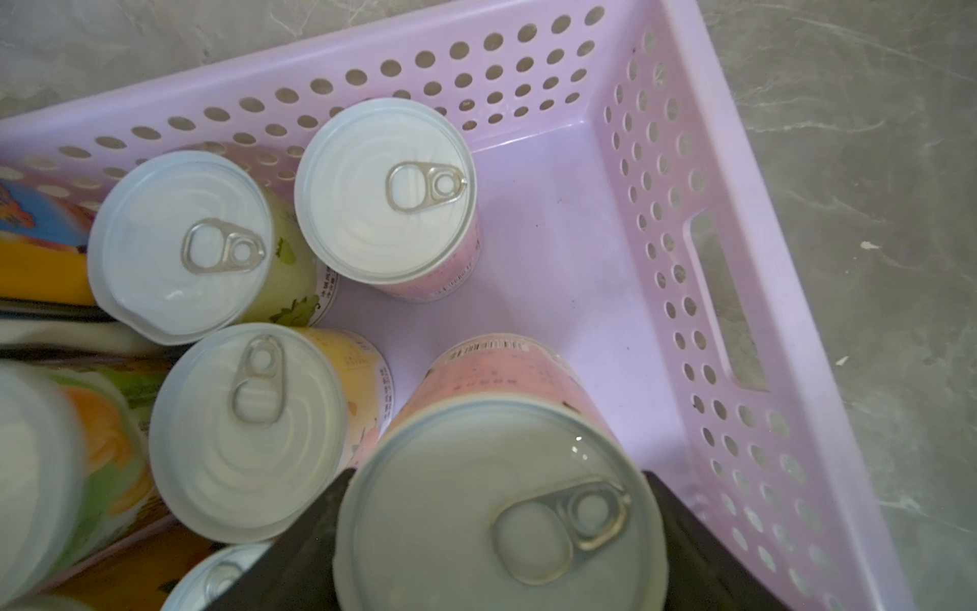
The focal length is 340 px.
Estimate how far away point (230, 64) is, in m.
0.128
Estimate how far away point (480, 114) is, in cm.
18.1
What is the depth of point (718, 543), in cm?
6.8
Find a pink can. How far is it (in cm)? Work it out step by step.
Location: (491, 465)
Opposite edges: (356, 472), (640, 472)
Span in the image = 640 - 356 = 284 px
Physical span ~ 5.8 cm
Distance from the camera = focal length * physical span / span in the image = 340 * 5.8 / 284 = 6.9 cm
